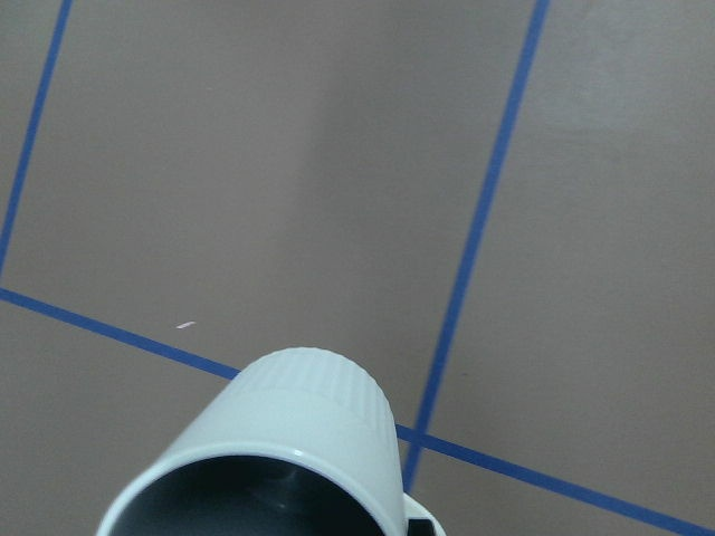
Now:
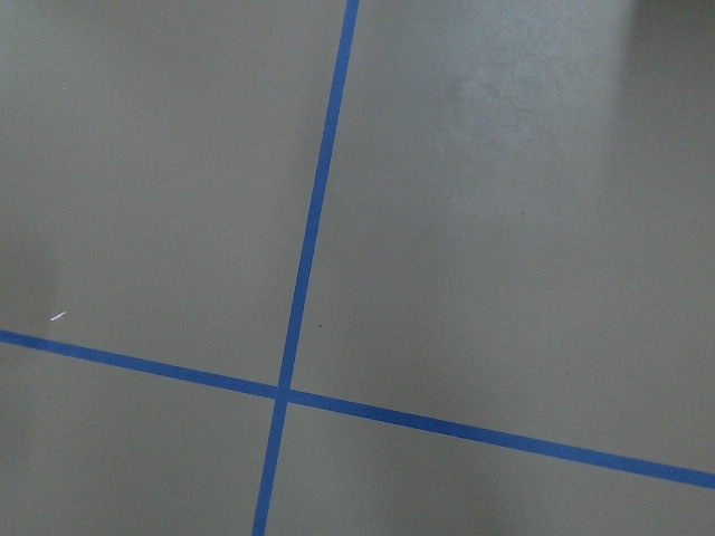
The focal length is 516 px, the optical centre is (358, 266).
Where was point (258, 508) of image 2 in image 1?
out of view
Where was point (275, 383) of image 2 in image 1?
[411, 426]
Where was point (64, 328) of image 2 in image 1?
[191, 338]
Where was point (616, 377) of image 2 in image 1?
out of view
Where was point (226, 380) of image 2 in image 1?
hidden
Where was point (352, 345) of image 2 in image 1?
[497, 399]
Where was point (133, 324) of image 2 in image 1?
[265, 344]
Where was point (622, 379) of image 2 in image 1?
out of view
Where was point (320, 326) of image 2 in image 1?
[464, 374]
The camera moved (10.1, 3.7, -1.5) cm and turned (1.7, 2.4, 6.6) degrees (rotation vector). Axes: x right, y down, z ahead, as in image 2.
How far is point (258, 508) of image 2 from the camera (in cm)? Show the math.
Match in image 1: out of view, so can't triangulate
Depth ≈ 39.9 cm
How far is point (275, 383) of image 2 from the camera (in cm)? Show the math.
Match in image 1: (411, 426)
Lens distortion: small
Corrected for the turn = (411, 426) rotated by (-1.7, -2.4, -6.6) degrees = (409, 436)
Shift in x = 409 - 275 = 134 px
Pixels from centre = 409 - 358 = 51 px
Depth = (focal length · move right - pixels from centre · move ahead) / shift = (516 · 10.1 - 51 · (-1.5)) / 134 = (5211.6 - (-76.5)) / 134 = 5288.1 / 134 = 39.5 cm
